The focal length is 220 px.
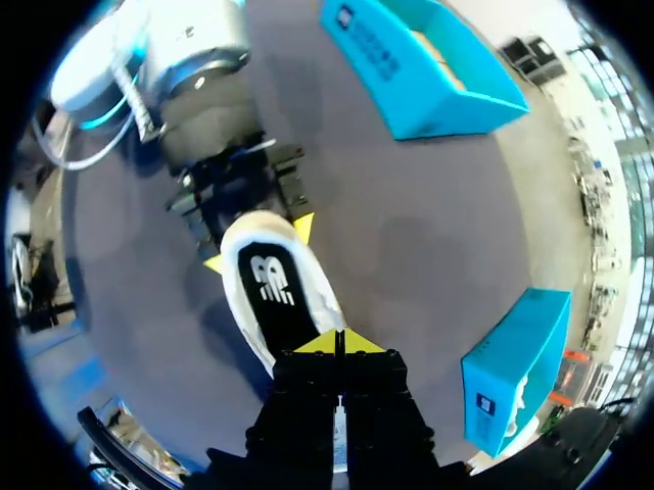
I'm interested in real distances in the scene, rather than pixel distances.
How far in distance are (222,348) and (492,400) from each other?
0.46 m

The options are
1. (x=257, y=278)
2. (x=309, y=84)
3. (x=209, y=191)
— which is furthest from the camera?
(x=309, y=84)

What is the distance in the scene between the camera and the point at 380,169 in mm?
285

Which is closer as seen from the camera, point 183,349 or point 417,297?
point 183,349

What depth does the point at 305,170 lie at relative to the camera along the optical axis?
0.26m

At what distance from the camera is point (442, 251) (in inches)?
12.31

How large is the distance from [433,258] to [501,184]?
0.924 feet

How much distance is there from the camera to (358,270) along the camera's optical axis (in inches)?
10.76

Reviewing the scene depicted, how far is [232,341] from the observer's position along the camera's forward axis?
0.23 meters

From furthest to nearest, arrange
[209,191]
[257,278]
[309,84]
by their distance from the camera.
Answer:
[309,84]
[209,191]
[257,278]

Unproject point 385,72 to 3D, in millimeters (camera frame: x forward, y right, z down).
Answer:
(225, 64, -256)

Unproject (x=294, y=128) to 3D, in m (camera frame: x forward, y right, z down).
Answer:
(0.252, -0.063, -0.166)

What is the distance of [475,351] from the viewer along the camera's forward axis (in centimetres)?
32.8

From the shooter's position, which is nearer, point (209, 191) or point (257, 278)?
point (257, 278)

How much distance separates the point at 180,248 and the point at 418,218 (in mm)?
327

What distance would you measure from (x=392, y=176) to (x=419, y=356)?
0.930 feet

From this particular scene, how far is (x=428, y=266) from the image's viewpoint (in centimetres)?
30.4

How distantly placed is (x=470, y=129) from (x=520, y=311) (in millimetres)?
408

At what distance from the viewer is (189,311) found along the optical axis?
213 millimetres

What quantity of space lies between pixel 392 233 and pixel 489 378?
0.31m

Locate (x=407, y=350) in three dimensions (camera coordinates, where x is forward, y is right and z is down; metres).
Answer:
(0.294, 0.101, 0.153)

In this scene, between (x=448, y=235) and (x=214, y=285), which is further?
(x=448, y=235)

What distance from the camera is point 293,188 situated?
18.7cm
